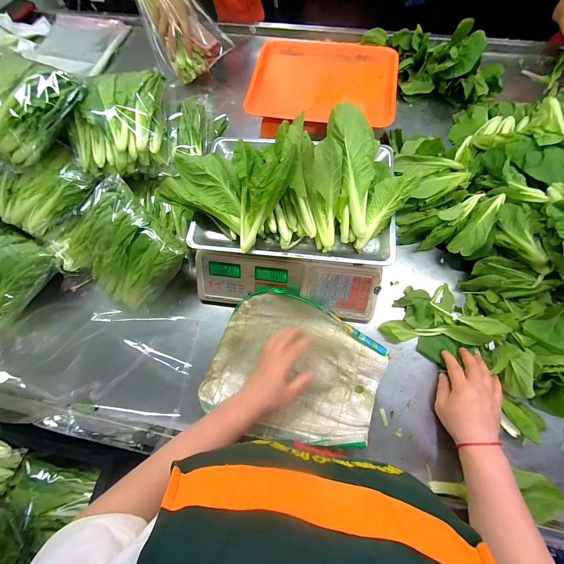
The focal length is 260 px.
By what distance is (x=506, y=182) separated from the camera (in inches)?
18.53

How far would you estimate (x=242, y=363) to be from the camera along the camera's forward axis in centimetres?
47.6

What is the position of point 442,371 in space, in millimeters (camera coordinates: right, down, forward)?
(274, 152, 449)

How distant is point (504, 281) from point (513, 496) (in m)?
0.312

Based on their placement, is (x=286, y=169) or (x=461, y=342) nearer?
(x=286, y=169)

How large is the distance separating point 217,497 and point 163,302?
1.240 feet

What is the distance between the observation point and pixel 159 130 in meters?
0.489

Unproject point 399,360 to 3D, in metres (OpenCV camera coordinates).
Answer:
(0.209, 0.140, 0.467)

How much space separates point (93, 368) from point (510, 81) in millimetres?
1158

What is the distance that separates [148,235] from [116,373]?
0.255 m

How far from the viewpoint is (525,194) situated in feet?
1.511

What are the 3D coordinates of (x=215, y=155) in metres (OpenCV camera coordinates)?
(-0.111, -0.212, 0.438)

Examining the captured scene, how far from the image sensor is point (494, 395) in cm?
40.7

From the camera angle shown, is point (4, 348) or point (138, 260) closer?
point (138, 260)

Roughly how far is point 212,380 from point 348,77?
64.9 centimetres

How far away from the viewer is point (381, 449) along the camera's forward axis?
42.0 centimetres

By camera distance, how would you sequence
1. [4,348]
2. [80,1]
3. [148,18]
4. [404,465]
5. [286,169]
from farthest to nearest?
[80,1] > [148,18] > [4,348] > [404,465] > [286,169]

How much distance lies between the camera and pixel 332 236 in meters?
0.412

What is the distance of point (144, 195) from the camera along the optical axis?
534mm

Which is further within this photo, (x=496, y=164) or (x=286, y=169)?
(x=496, y=164)

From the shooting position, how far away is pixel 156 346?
489 mm

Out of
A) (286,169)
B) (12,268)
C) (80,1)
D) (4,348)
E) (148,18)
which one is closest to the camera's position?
(286,169)

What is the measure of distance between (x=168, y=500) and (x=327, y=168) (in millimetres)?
433
